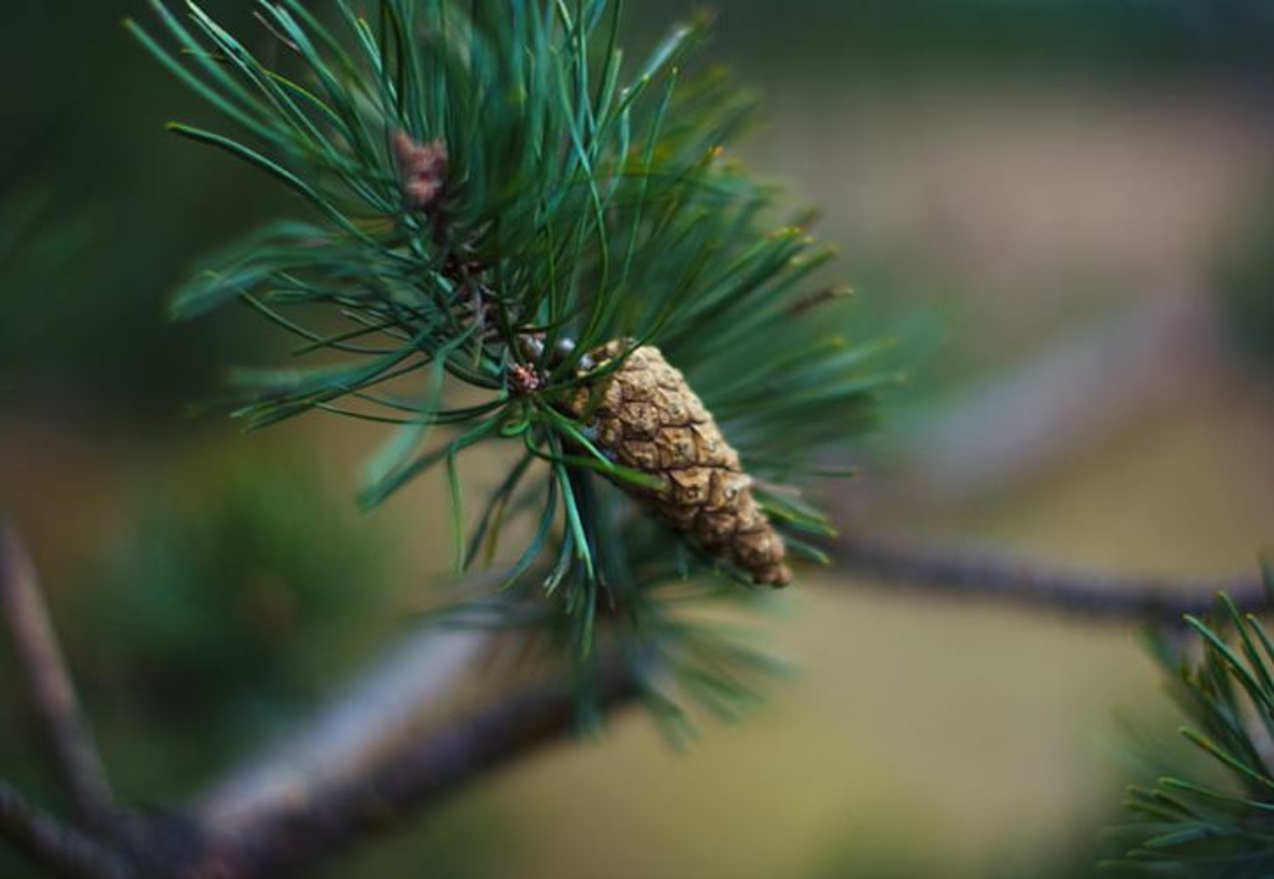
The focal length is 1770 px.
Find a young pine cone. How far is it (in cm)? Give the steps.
Pixel: (679, 459)
Edges: (593, 352), (782, 584)
Size in pixels = sqrt((782 - 593)^2 + (584 - 352)^2) = 299 px
True size ≈ 4.3 cm
Distance from the camera = focal length * true size / size in pixels = 1770 * 4.3 / 299 = 25.5 cm
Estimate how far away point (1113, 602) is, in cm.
32.0
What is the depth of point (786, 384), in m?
0.29
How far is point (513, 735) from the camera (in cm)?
34.4
